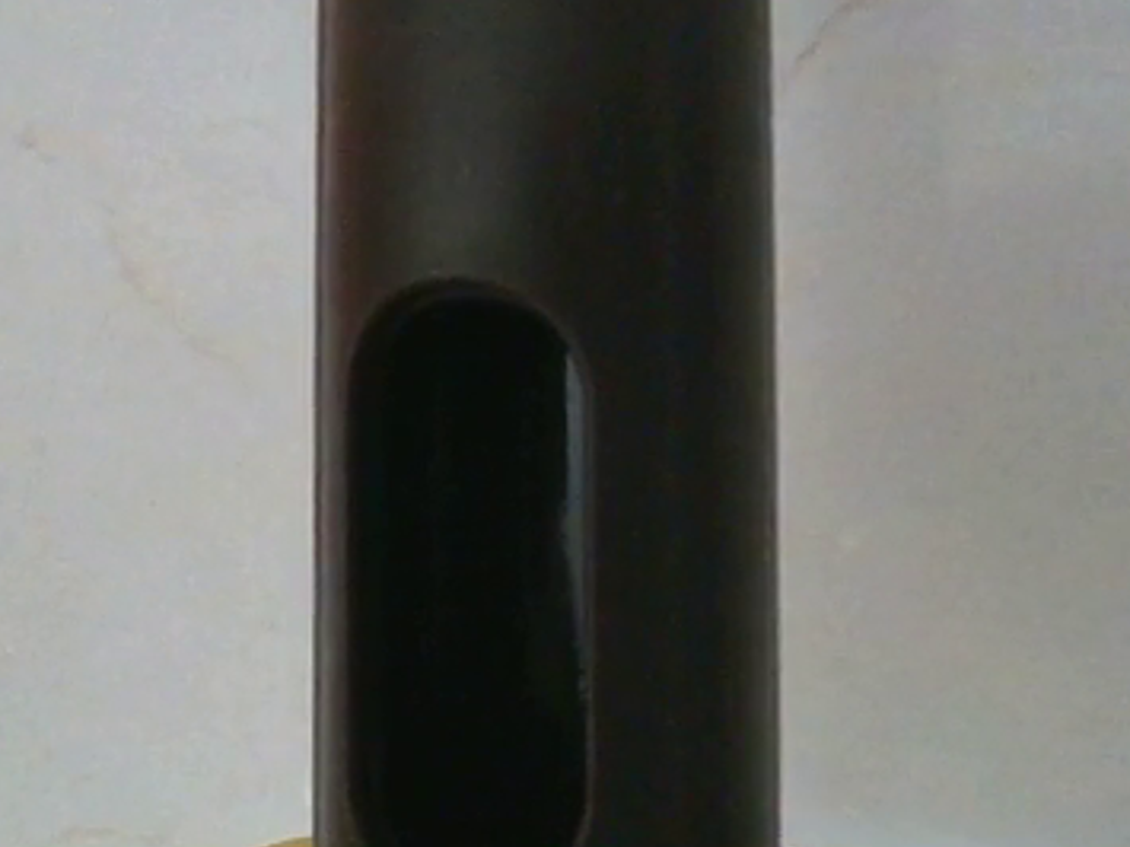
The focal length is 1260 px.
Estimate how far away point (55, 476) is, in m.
0.19
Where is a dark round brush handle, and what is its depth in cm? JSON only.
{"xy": [542, 109], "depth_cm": 5.4}
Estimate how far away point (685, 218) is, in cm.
5.5
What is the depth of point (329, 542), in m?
0.06
